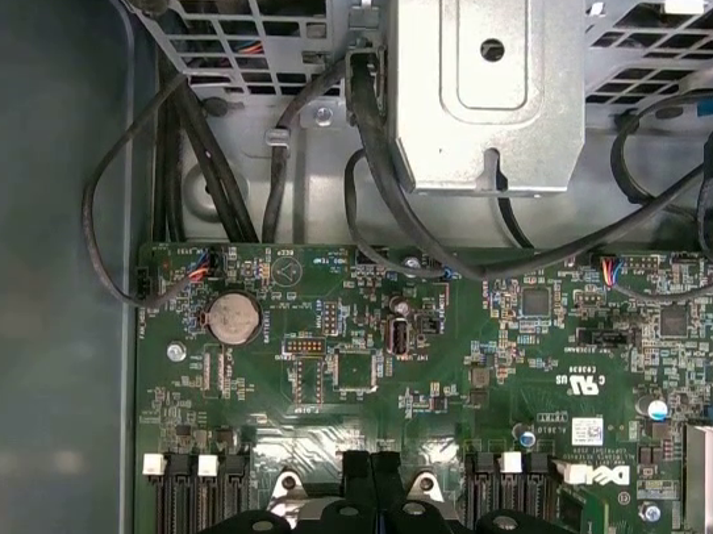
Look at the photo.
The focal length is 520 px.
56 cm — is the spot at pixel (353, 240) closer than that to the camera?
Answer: yes
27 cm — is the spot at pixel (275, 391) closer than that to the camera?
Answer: yes
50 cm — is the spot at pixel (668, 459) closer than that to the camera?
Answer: yes
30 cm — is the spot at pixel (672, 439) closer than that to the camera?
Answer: yes
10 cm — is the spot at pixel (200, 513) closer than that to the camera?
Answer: no
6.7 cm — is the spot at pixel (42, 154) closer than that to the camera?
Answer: no
